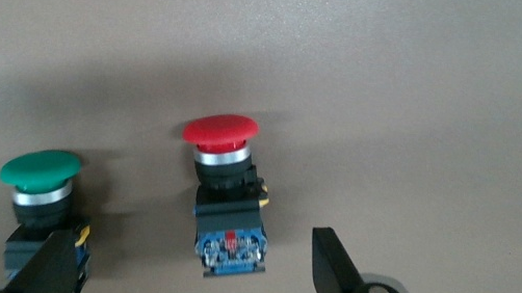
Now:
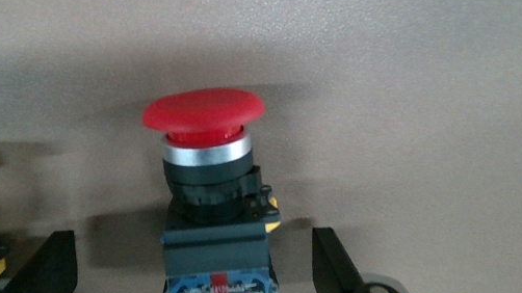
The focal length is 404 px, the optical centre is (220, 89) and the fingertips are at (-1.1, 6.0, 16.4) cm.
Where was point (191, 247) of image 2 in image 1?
[212, 215]
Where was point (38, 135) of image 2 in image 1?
[110, 144]
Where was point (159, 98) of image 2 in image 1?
[191, 120]
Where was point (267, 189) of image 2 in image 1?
[261, 180]
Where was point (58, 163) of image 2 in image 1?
[123, 164]
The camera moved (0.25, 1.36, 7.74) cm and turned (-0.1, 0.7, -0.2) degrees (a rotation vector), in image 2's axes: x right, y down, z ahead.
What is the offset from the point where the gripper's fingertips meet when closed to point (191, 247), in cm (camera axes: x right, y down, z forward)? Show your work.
Same point in image 1: (212, 215)
Lens distortion: small
Without the rotation = (212, 215) rotated by (0.1, -0.7, 0.2) degrees = (207, 214)
Shift in y = 214 − 247 = -33 px
Pixels from centre = 214 − 89 = 125 px
Depth = (focal length × move down − pixels from centre × move ahead) ÷ shift = (404 × 1.36 − 125 × 7.74) ÷ (-33) = (549.44 − 967.5) ÷ (-33) = -418.06 ÷ (-33) = 12.7 cm
Right of the camera = (x − centre x) × depth ÷ focal length = (191 − 220) × 12.7 ÷ 404 = -0.9 cm
Down from the camera = (y − centre y) × depth ÷ focal length = (247 − 89) × 12.7 ÷ 404 = 5.0 cm
From the fingertips = (right, down, depth) − fingertips = (-0.9, 5.0, 12.7) − (-1.1, 6.0, 16.4) = (0.2, -1.0, -3.7) cm
Would closing now pinch that exact spot? maybe
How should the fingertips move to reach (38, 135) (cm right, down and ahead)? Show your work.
Same point in image 1: (110, 144)
Lens distortion: small
Without the rotation = (110, 144) rotated by (0.1, -0.7, 0.2) degrees = (105, 143)
Shift in x = 105 − 38 = 67 px
Pixels from centre = 105 − 220 = -115 px
Depth = (focal length × move right − pixels from centre × move ahead) ÷ shift = (404 × 0.25 − (-115) × 7.74) ÷ 67 = (101 − (-890.1)) ÷ 67 = 991.1 ÷ 67 = 14.8 cm
Right of the camera = (x − centre x) × depth ÷ focal length = (38 − 220) × 14.8 ÷ 404 = -6.7 cm
Down from the camera = (y − centre y) × depth ÷ focal length = (135 − 89) × 14.8 ÷ 404 = 1.7 cm
From the fingertips = (right, down, depth) − fingertips = (-6.7, 1.7, 14.8) − (-1.1, 6.0, 16.4) = (-5.6, -4.3, -1.6) cm
Would closing now pinch that exact spot? no
